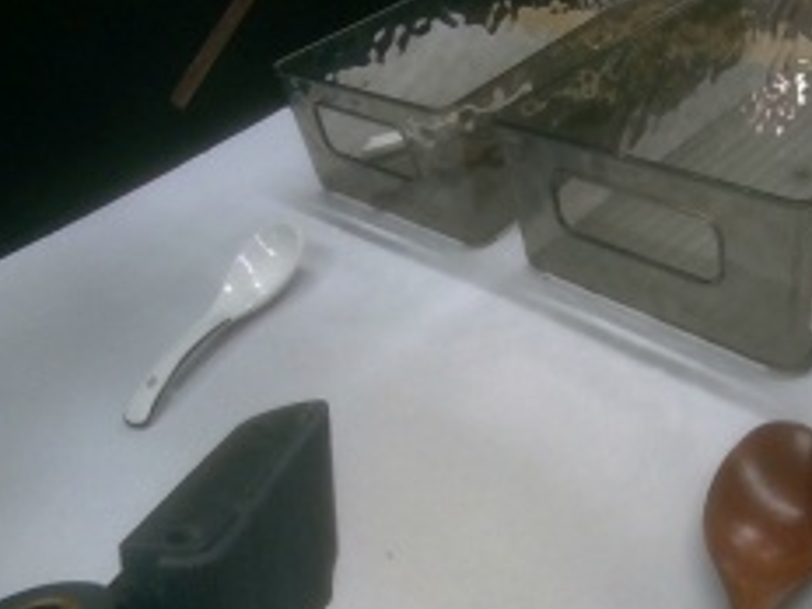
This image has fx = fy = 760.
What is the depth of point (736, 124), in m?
0.433
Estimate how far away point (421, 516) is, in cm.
27.9
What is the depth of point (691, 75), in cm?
40.9
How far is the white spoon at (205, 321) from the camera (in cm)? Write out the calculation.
Actual size ≈ 11.7 cm
Endpoints: (134, 393), (295, 233)
Apparent size = √((295 - 134)² + (393 - 233)²) = 227 px
Depth = focal length · actual size / apparent size = 760 · 11.7 / 227 = 39.2 cm
